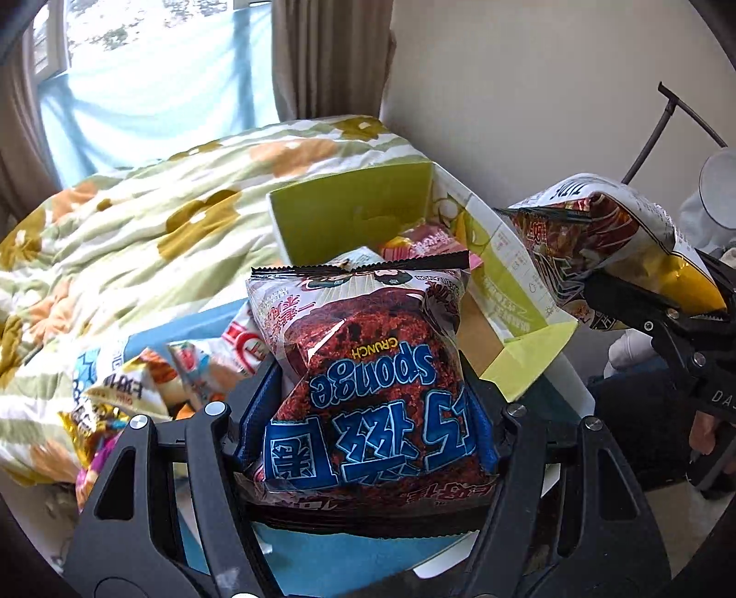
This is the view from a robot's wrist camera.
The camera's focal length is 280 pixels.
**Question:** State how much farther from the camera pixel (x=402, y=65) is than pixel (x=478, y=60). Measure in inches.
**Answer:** By about 13 inches.

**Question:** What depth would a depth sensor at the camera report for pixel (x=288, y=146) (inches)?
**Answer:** Its depth is about 34 inches.

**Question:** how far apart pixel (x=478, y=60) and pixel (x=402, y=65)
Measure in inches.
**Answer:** 18 inches

